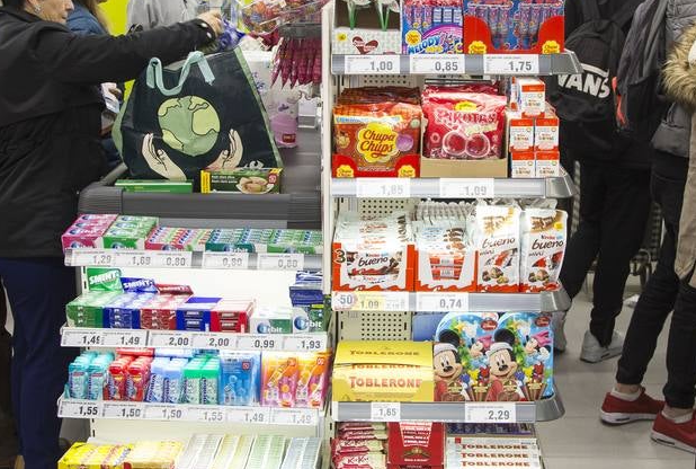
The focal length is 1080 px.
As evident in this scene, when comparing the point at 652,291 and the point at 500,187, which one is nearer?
the point at 500,187

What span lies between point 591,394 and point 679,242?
5.52 feet

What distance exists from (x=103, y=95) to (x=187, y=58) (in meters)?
0.65

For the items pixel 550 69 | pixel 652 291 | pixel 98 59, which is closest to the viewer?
pixel 550 69

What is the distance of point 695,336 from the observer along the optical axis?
3979mm

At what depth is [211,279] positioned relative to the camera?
2.96 m

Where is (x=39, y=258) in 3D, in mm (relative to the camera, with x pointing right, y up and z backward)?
(-926, -72, -3271)

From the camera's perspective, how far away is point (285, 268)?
2.76 m

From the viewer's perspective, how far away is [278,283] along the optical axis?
9.80ft

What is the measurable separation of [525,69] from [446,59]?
7.6 inches

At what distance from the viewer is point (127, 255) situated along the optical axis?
2.79 m

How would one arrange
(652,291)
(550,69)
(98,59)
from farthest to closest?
(652,291) → (98,59) → (550,69)

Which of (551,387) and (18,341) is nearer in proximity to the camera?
(551,387)

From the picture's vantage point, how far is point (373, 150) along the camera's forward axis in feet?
8.67

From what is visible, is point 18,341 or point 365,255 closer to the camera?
point 365,255

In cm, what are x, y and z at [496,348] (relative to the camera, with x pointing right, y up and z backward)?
(37, -29, -270)

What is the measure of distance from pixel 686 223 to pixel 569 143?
154cm

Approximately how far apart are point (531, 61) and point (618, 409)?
7.17 feet

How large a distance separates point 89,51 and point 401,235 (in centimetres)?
107

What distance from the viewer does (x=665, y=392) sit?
13.8 feet

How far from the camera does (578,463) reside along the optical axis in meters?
4.00

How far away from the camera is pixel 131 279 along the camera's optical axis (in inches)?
114

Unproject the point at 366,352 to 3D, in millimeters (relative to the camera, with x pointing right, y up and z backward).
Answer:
(49, -307, -2812)
